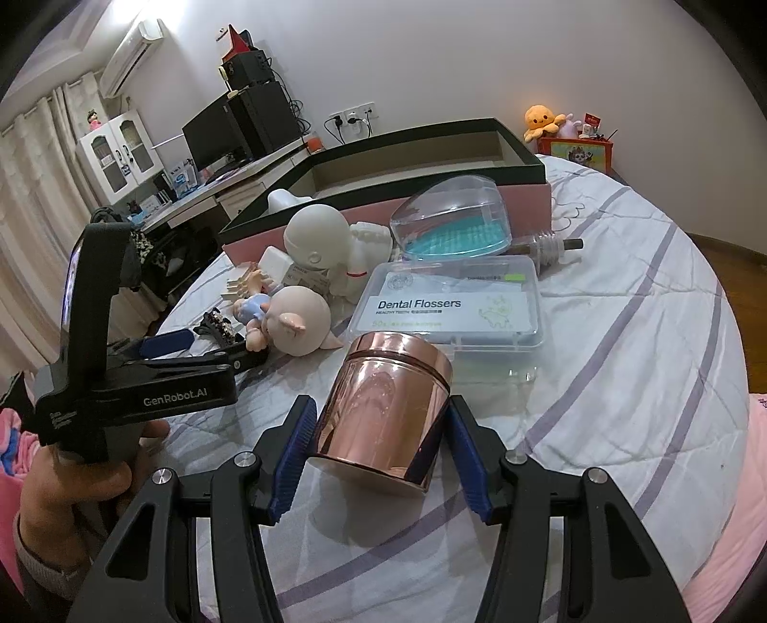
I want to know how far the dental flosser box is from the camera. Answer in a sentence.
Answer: The dental flosser box appears at a camera distance of 12.4 centimetres.
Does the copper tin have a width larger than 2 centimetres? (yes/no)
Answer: yes
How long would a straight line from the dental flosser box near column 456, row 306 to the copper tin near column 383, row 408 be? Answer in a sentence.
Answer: The vector from the dental flosser box to the copper tin has a length of 5.7 centimetres.
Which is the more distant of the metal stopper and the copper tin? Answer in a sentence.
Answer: When the metal stopper and the copper tin are compared by camera distance, the farther is the metal stopper.
